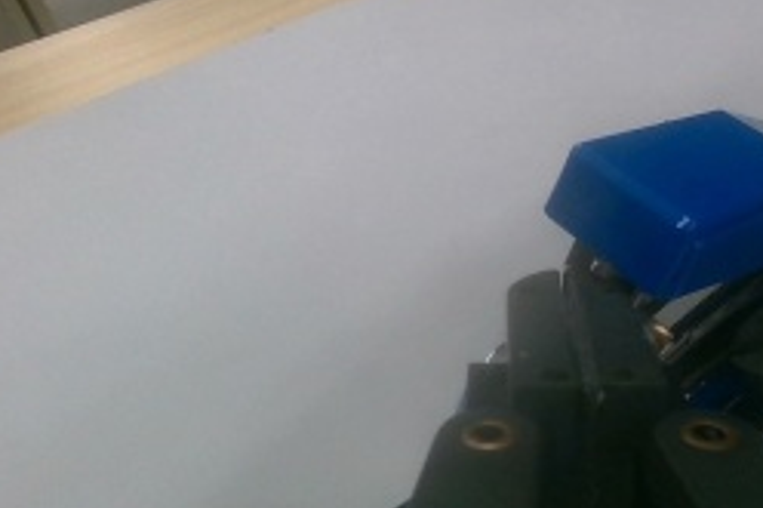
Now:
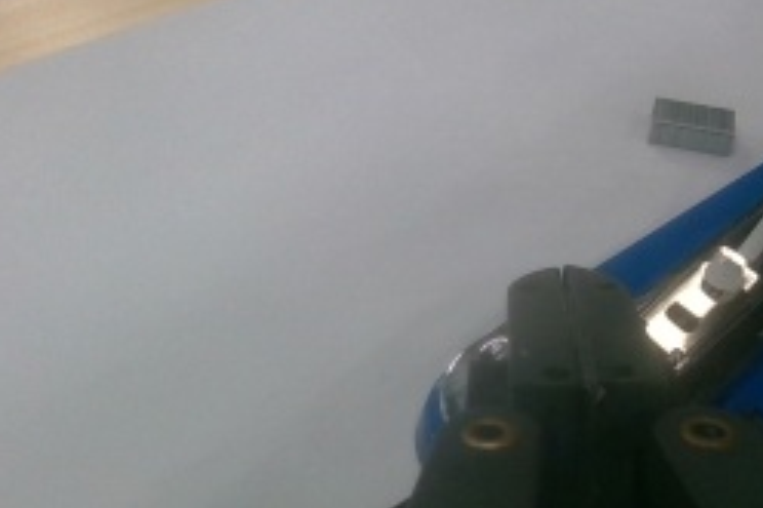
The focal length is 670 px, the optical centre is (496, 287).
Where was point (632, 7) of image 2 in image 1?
[645, 34]
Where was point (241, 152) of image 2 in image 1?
[296, 174]
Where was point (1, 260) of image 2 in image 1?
[95, 272]
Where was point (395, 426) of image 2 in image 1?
[440, 414]
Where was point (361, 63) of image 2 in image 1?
[399, 91]
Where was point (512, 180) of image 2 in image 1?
[537, 197]
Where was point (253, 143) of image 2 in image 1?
[306, 166]
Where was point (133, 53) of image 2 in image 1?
[195, 85]
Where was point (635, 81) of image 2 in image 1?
[648, 104]
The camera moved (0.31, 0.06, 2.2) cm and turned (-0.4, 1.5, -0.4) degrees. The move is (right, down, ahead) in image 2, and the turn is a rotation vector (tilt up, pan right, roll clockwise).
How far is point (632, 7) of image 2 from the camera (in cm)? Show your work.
In image 1: (645, 34)
Lens distortion: small
Corrected for the turn = (645, 34) rotated by (0.4, -1.5, 0.4) degrees = (629, 31)
Disparity in y = 31 - 7 = 24 px
Pixels from centre = 31 - 287 = -256 px
Depth = (focal length · move down - pixels from centre · move ahead) / disparity = (670 · 0.06 - (-256) · 2.2) / 24 = (40.2 - (-563.2)) / 24 = 603.4 / 24 = 25.1 cm
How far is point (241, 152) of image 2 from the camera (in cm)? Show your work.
In image 1: (296, 174)
Lens distortion: small
Corrected for the turn = (296, 174) rotated by (0.4, -1.5, 0.4) degrees = (277, 167)
Disparity in x = 277 - 241 = 36 px
Pixels from centre = 277 - 496 = -219 px
Depth = (focal length · move right - pixels from centre · move ahead) / disparity = (670 · 0.31 - (-219) · 2.2) / 36 = (207.7 - (-481.8)) / 36 = 689.5 / 36 = 19.2 cm
